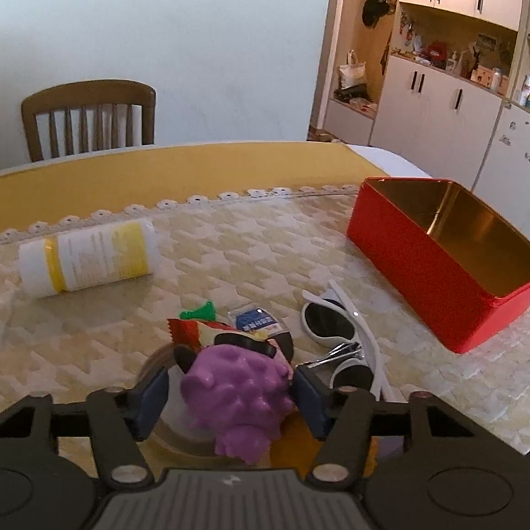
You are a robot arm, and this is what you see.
### A tool is carried from the nail clipper straight over to the purple bumpy toy. Does it head left or right in the picture?
Left.

### Suppose an object were set at the exact midpoint of the purple bumpy toy and the nail clipper. Would it show up right of the purple bumpy toy in the image?
Yes.

### Assuming the nail clipper and the purple bumpy toy were identical in real size, which would cover fewer pixels, the nail clipper or the purple bumpy toy?
The nail clipper.

